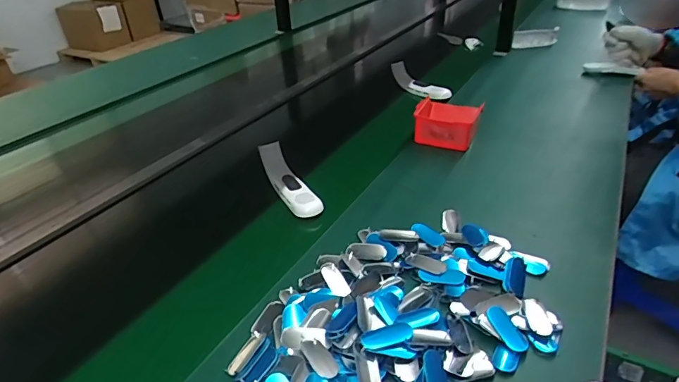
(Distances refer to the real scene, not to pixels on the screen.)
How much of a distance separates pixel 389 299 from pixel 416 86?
734mm

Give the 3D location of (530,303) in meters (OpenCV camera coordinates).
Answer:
(0.230, 0.135, 0.517)

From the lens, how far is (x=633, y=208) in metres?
1.064

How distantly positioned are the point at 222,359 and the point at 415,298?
0.243m

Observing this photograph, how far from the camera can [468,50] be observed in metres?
1.448

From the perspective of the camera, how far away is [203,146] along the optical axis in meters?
0.910

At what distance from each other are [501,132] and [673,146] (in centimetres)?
55.7

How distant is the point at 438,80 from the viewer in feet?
5.439

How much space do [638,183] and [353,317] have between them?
3.040ft

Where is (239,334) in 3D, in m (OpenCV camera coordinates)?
(-0.119, 0.169, 0.507)

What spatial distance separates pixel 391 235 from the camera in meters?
0.626

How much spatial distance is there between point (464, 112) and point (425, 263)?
459 mm

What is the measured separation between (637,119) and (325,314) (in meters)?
1.549

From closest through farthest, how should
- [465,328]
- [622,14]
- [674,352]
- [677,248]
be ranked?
1. [465,328]
2. [677,248]
3. [674,352]
4. [622,14]

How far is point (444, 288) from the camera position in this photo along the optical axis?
0.548m

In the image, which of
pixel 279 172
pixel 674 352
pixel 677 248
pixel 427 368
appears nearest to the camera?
pixel 427 368

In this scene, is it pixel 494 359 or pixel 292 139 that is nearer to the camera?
pixel 494 359

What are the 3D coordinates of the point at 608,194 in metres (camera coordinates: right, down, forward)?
(0.455, 0.007, 0.726)

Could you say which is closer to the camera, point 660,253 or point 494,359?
point 494,359

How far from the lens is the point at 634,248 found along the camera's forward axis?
107.8cm

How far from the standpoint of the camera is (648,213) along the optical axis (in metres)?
1.044

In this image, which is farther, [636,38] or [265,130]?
[265,130]

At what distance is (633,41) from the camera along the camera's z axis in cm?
106.5
